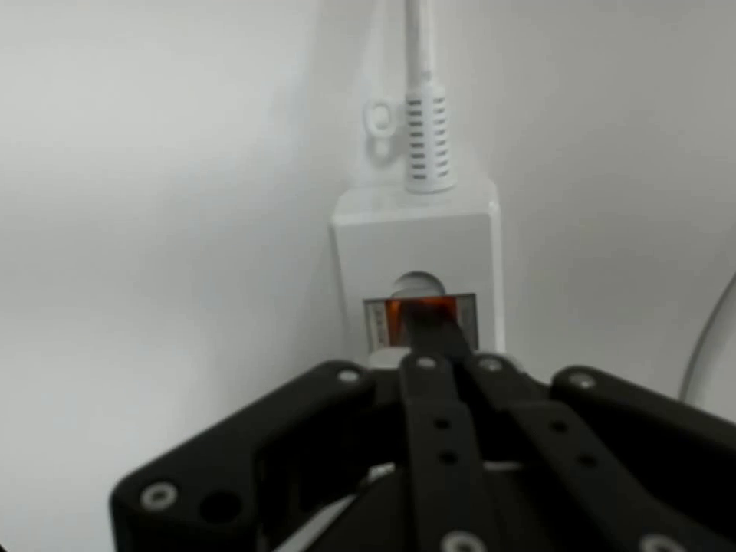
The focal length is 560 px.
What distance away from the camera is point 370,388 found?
4.76 inches

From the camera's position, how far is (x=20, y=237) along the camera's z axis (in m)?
0.219

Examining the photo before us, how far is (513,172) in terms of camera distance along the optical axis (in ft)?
0.615

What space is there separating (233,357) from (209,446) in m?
0.138

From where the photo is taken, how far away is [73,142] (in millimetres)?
201

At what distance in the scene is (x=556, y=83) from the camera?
0.576 feet

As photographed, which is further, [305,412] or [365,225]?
[365,225]

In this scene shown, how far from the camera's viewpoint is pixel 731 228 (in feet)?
0.612

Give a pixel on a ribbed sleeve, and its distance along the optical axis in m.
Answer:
(429,138), 0.164 m

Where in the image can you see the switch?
(395, 318)

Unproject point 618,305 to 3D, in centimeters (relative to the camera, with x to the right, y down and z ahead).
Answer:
(8.6, 1.0, 20.1)

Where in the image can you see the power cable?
[418,46]

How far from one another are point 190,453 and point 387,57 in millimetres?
135

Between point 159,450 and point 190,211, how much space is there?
12.0cm

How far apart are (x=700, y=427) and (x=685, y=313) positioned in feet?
0.333

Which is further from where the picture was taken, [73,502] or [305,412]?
[73,502]

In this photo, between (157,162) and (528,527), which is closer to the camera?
(528,527)

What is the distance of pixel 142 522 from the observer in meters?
0.078

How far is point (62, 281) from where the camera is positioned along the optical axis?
225mm

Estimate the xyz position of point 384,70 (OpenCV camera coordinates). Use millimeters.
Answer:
(5, -65, 180)
